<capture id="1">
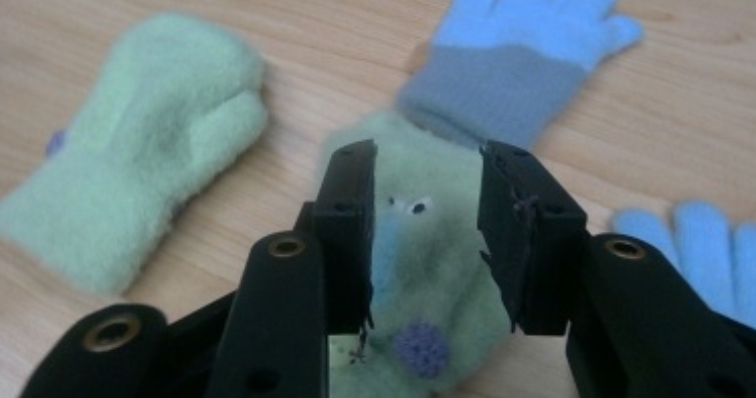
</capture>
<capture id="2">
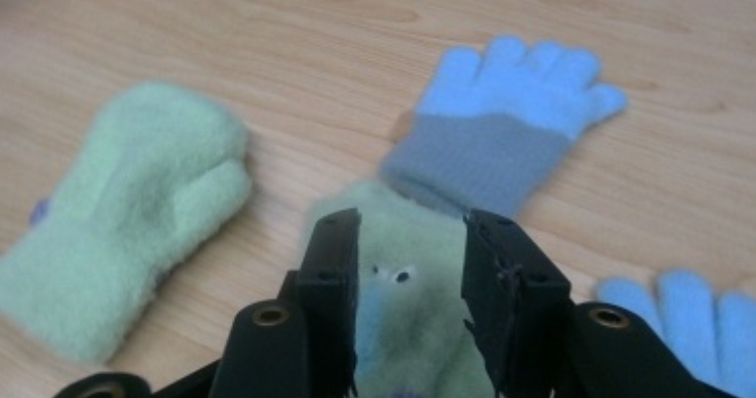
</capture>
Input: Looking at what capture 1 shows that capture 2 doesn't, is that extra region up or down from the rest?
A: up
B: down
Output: B
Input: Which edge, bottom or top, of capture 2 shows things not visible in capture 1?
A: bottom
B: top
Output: B
